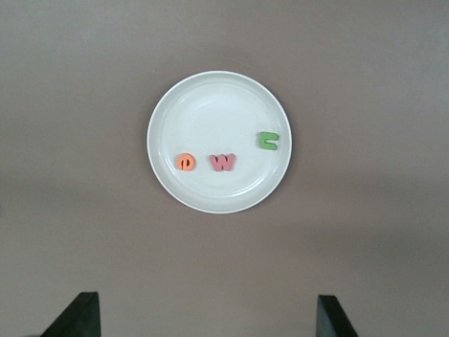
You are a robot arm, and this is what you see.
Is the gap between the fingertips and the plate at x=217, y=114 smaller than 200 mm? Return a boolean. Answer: false
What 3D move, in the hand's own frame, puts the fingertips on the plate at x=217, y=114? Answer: 11 mm to the left / 93 mm up / 366 mm forward
